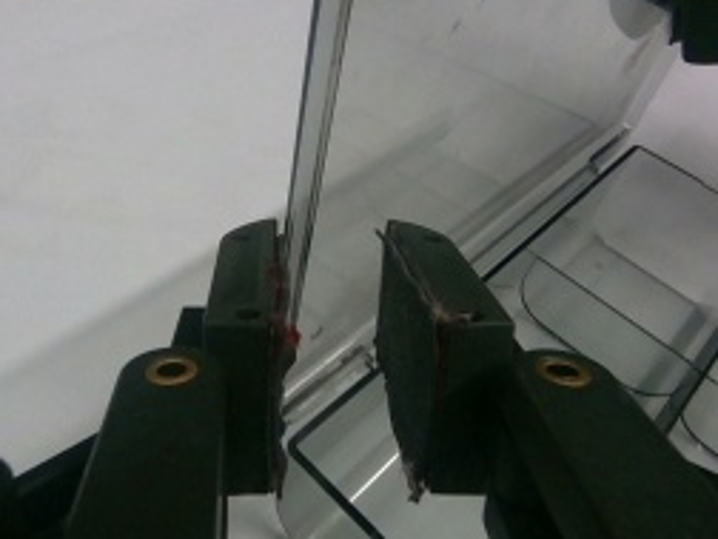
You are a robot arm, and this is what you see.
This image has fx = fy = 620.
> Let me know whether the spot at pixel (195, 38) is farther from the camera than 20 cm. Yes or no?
yes
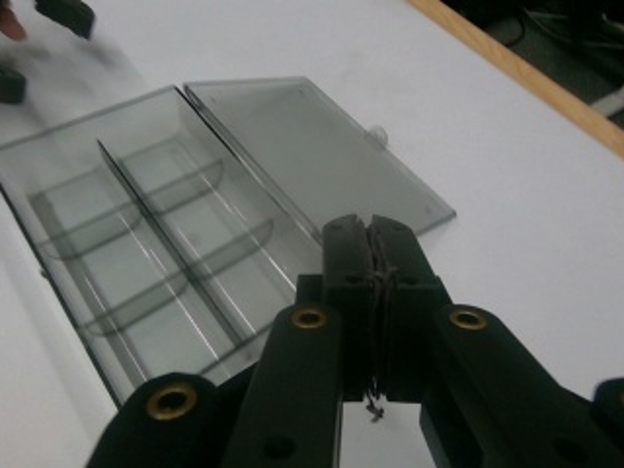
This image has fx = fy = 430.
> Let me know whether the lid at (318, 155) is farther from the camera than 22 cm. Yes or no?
yes
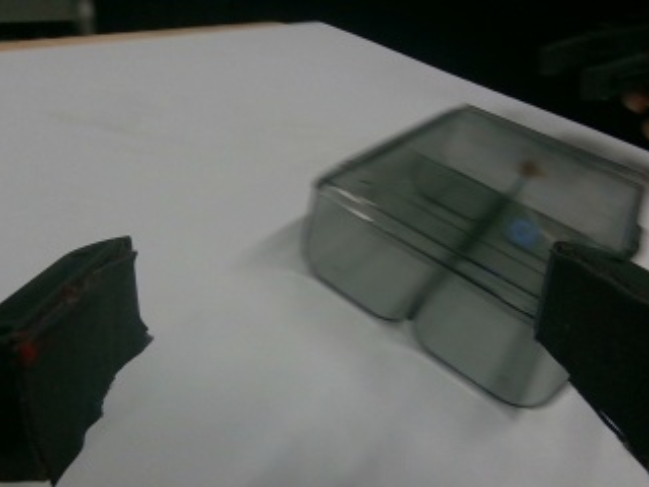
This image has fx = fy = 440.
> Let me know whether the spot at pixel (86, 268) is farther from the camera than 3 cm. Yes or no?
yes
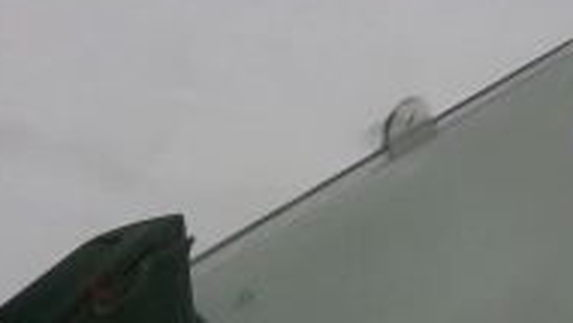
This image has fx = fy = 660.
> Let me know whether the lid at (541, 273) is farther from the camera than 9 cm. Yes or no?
yes
